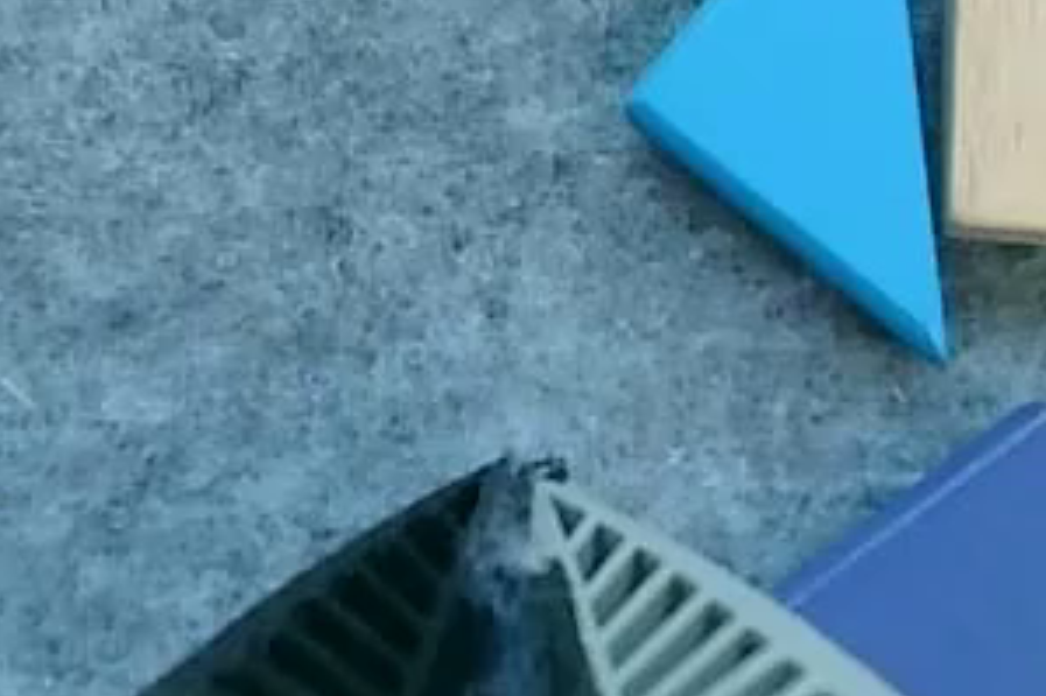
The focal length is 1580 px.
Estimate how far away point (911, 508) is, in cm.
12.3
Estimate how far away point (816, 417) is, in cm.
13.3
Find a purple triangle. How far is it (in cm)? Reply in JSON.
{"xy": [1012, 596], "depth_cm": 12.0}
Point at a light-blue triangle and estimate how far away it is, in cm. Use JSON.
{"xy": [781, 96], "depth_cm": 12.7}
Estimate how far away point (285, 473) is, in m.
0.136
